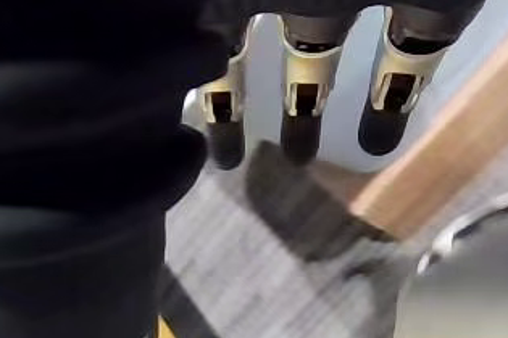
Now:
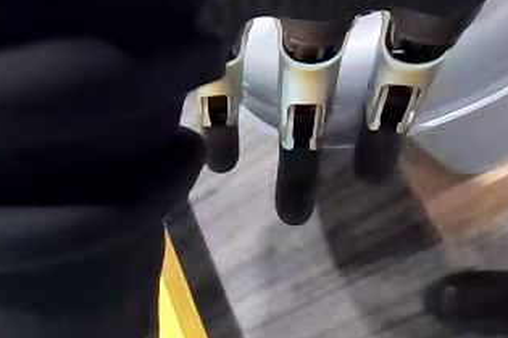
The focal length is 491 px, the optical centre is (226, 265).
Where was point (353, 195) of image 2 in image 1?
[320, 227]
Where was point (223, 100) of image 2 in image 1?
on the gripper
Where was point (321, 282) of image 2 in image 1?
[315, 314]
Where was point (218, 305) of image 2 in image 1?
out of view
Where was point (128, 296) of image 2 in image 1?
on the gripper
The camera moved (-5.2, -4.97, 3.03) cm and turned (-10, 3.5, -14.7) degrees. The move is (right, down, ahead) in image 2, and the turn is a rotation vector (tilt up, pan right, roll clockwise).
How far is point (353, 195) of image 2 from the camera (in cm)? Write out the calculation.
In image 1: (320, 227)
Lens distortion: small
With the camera's turn undone = (320, 227) rotated by (10, -3.5, 14.7) degrees = (309, 163)
Disparity in x = 309 - 353 = -44 px
Pixels from centre = 309 - 226 = 83 px
Depth = (focal length * move right - pixels from centre * move ahead) / disparity = (491 * (-5.2) - 83 * 3.03) / (-44) = (-2553.2 - 251.49) / (-44) = -2804.69 / (-44) = 63.7 cm
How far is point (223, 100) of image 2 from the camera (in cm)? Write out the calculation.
In image 1: it moves with the camera, so can't triangulate
Estimated depth: about 12.5 cm
